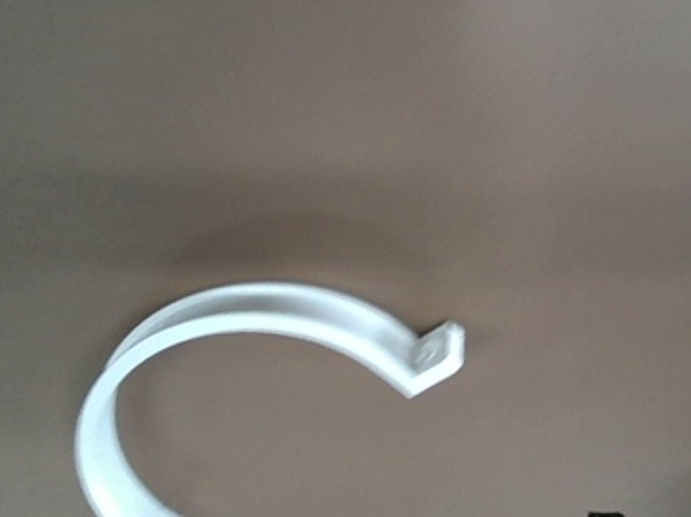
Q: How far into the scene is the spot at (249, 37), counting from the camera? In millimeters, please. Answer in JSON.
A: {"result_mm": 257}
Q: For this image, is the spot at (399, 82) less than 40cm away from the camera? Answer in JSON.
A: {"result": true}
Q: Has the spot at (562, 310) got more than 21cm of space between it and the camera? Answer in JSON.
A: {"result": true}
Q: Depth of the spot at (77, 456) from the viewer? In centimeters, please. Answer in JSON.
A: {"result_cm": 32.9}
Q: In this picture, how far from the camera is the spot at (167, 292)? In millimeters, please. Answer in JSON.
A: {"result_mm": 309}
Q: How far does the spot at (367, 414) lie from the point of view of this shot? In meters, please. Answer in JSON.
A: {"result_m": 0.337}
